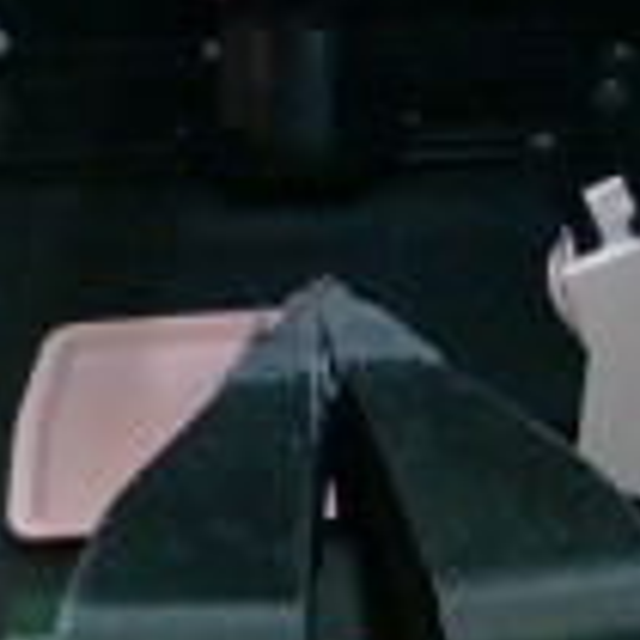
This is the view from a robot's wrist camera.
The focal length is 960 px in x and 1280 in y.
(1) What's the camera depth reading for the pink tray at (118, 429), in inches? Leave out the unit.
Solution: 23.2
(2) What's the camera depth reading for the spot at pixel (417, 112), in inches? Leave out the unit.
Solution: 33.2
(3) What's the camera depth reading for the spot at pixel (216, 496), in inches? Leave out the unit.
Solution: 3.5
(4) What's the camera depth reading for the spot at pixel (167, 131), in inches? Leave out the unit.
Solution: 32.6
(5) What's the camera depth reading for the spot at pixel (435, 307), in inches? Leave out the unit.
Solution: 26.5
(6) What's the camera depth reading for the spot at pixel (161, 569), in inches? Leave out the unit.
Solution: 3.1
(7) Compute the depth of the spot at pixel (460, 332) in camera coordinates. (Unit: inches) Leave out the unit.
Solution: 25.7
